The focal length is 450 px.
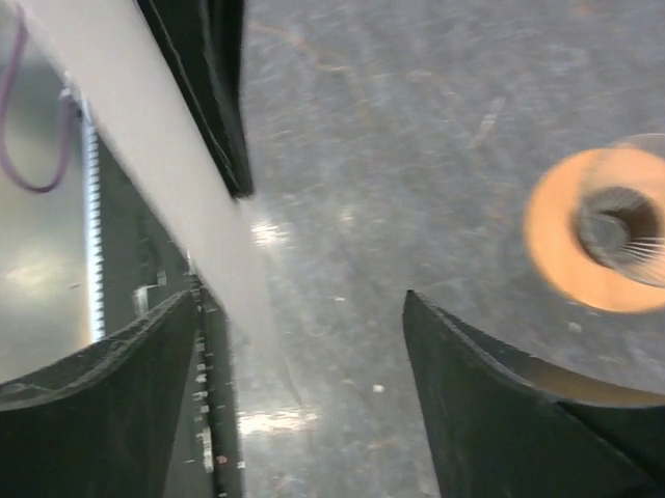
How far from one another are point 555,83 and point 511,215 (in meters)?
0.16

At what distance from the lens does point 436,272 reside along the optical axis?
0.48m

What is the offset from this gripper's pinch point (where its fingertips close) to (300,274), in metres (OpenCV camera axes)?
(-0.024, 0.010, 0.339)

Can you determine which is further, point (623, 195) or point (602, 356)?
point (602, 356)

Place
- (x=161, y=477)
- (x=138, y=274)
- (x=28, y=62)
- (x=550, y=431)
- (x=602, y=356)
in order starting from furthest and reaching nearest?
(x=28, y=62) → (x=138, y=274) → (x=602, y=356) → (x=161, y=477) → (x=550, y=431)

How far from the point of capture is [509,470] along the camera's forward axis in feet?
0.25

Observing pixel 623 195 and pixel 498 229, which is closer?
pixel 623 195

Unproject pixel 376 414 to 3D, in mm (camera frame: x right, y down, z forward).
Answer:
(44, 168, 457)

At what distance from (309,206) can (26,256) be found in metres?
0.34

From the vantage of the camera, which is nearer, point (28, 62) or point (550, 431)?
point (550, 431)

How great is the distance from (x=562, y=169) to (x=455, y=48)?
251mm

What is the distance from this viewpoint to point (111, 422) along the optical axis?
82 mm

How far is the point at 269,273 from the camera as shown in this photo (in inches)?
19.30

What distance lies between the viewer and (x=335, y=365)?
468 mm

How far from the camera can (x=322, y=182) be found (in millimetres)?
504

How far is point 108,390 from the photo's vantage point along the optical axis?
0.08 m

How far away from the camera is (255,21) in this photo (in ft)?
1.80

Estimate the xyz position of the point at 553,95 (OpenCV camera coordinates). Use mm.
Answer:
(240, -167, 501)

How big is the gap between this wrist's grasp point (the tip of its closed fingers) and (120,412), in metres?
0.07

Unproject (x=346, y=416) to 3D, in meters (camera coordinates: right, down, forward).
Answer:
(0.014, 0.172, 0.458)

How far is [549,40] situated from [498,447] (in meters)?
0.55

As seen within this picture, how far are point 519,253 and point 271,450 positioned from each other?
1.073 ft

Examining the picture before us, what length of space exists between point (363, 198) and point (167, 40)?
40.5cm

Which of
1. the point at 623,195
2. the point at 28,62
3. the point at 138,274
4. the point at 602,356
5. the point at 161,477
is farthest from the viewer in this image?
the point at 28,62

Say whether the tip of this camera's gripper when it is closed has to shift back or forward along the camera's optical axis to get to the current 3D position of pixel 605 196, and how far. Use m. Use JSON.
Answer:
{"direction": "forward", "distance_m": 0.188}

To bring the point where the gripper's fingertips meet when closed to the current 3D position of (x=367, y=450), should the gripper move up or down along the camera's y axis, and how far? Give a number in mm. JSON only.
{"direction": "down", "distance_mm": 185}

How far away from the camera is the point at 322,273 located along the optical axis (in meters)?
0.49
